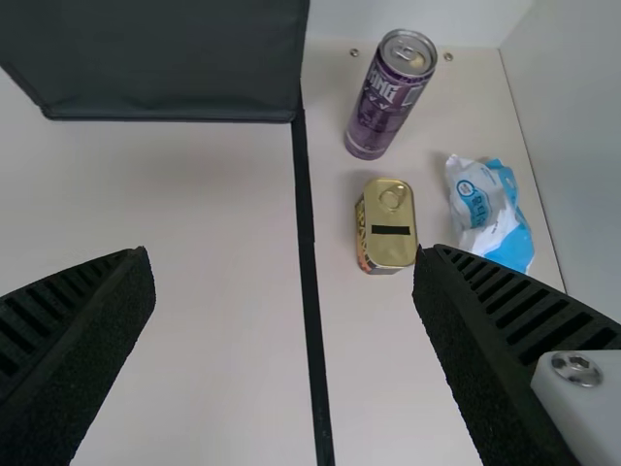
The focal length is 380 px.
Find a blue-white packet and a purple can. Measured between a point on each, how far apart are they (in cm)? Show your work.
Blue-white packet: pixel (490, 223), depth ≈ 39.8 cm
Purple can: pixel (402, 68), depth ≈ 33.8 cm
Gap across the image ≈ 17.4 cm
Depth gap = 39.8 - 33.8 = 6.0 cm
Distance = √(gap across the image² + depth gap²) = √(17.4² + 6.0²) = 18.4 cm
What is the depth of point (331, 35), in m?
0.53
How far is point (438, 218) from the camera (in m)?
0.47
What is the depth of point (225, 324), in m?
0.39
